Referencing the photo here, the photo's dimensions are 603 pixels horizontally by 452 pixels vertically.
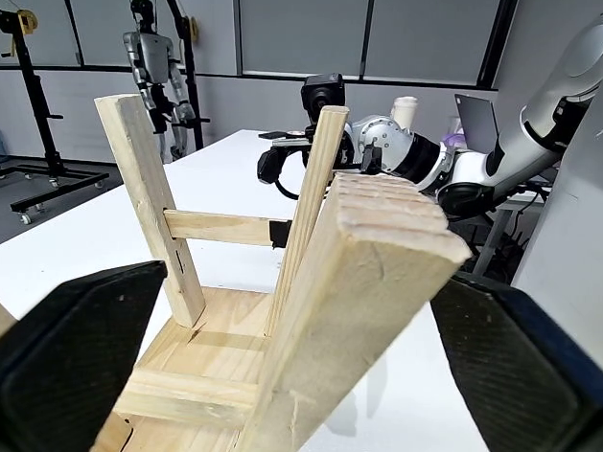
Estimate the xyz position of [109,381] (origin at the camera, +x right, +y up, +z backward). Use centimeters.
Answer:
(-4.6, -3.7, -6.7)

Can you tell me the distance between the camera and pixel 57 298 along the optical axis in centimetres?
6.0

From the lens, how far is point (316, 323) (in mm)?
70

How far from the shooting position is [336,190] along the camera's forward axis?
0.08m

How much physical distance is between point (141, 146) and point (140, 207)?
49 mm

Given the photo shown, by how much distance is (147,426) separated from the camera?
0.733ft

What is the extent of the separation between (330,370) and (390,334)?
0.03 m

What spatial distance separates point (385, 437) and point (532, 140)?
0.36m

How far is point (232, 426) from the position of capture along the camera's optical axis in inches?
8.69

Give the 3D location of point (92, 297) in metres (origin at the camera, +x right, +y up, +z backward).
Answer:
(-0.046, -0.016, -0.064)

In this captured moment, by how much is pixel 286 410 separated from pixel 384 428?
192mm

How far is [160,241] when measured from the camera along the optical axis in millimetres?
259

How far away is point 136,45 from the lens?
65.47 inches

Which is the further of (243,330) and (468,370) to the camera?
(243,330)

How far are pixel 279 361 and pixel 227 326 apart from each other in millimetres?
250

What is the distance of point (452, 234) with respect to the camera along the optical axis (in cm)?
5.9

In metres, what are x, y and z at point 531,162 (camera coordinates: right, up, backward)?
(0.281, 0.077, -0.363)

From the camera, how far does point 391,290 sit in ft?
0.20

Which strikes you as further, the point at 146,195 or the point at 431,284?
the point at 146,195

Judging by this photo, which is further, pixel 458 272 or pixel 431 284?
pixel 458 272

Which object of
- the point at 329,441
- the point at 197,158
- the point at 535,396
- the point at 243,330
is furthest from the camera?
the point at 197,158

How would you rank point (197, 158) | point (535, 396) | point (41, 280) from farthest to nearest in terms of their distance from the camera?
point (197, 158)
point (41, 280)
point (535, 396)

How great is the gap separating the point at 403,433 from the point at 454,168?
348 mm
